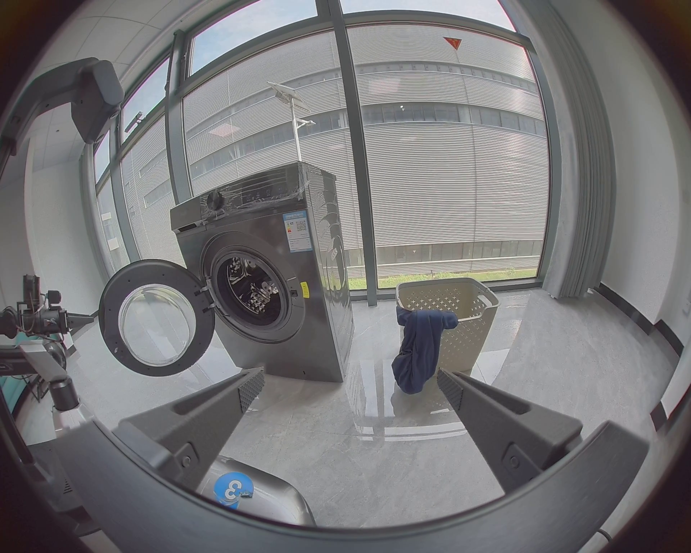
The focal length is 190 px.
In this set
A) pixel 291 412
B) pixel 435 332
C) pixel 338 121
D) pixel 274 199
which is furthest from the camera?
pixel 338 121

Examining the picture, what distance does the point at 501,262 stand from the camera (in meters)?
1.177

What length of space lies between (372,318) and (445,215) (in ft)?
2.722

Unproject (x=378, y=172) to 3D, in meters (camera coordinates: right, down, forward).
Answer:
(0.201, -0.642, 1.059)

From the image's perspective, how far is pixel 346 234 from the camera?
1.237 meters

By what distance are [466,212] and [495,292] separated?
65.4 centimetres

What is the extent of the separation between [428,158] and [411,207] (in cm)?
33.1

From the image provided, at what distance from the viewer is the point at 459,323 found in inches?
22.40

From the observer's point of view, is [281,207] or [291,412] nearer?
[281,207]

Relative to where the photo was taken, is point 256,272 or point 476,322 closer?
point 476,322

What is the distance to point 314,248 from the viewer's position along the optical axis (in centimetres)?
50.1

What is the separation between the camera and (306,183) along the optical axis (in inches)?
17.46

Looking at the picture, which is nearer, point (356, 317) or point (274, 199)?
point (274, 199)

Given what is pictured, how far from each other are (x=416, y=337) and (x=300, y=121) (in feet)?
4.450

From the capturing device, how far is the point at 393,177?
41.74 inches

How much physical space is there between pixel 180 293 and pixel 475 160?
5.507ft

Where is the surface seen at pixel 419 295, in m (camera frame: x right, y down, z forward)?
(0.330, 0.086, 0.805)

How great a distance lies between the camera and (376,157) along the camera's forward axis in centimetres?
102.2

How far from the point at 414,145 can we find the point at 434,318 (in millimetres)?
1018

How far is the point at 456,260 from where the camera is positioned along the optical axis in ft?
4.037

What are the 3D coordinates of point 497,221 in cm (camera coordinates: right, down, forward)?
(106.4, -37.9, 106.0)

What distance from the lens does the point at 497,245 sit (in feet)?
3.701

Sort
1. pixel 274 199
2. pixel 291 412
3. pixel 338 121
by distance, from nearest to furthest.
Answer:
1. pixel 274 199
2. pixel 291 412
3. pixel 338 121
